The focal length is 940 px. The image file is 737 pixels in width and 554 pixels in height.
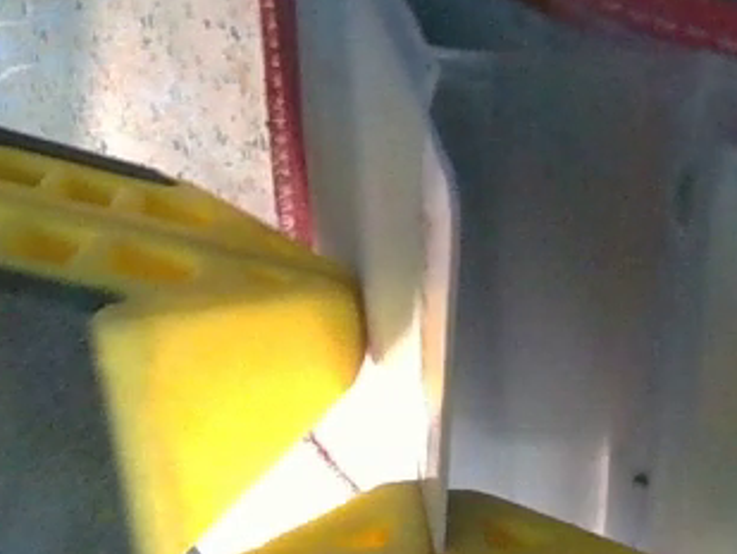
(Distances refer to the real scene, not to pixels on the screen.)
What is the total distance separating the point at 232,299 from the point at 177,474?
2.1 cm

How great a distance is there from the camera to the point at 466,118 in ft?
0.296

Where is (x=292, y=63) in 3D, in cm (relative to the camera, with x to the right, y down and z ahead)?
(-1.1, -3.1, 13.5)

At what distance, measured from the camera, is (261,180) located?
163 millimetres

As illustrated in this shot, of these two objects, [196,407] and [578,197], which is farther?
[196,407]

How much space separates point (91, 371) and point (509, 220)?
4.8 cm

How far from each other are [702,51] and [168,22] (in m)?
0.123

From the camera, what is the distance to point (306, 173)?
0.465 ft

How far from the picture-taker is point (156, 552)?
0.114 meters

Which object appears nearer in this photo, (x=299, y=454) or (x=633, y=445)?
(x=633, y=445)

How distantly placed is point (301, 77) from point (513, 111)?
0.053 metres

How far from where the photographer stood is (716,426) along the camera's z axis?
89mm

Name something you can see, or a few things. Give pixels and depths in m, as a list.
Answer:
- red card holder [683, 15]: 0.075 m

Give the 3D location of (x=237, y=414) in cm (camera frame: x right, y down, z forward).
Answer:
(-1.6, 1.6, 11.6)

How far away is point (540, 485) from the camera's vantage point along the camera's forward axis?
108mm

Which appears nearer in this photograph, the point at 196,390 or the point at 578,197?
the point at 578,197

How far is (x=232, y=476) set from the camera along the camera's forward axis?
11.8cm

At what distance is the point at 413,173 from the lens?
99 mm
